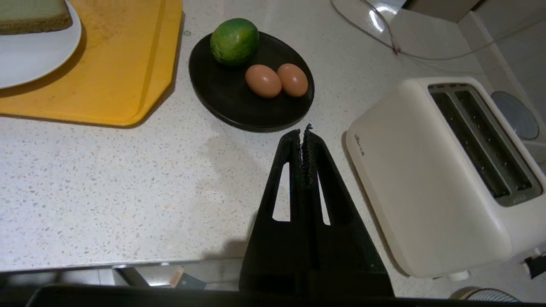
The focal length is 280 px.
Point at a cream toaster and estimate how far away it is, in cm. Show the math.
Location: (448, 170)
Endpoints: (410, 78), (490, 264)
Size in the image = sqrt((490 - 410)^2 + (264 - 78)^2) = 202 px
True size: about 20.8 cm
Depth = focal length * true size / size in the image = 280 * 20.8 / 202 = 28.8 cm
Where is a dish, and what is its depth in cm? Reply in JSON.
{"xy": [230, 94], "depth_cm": 41.6}
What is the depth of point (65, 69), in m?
0.361
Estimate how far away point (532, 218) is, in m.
0.268
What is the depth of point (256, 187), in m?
0.374
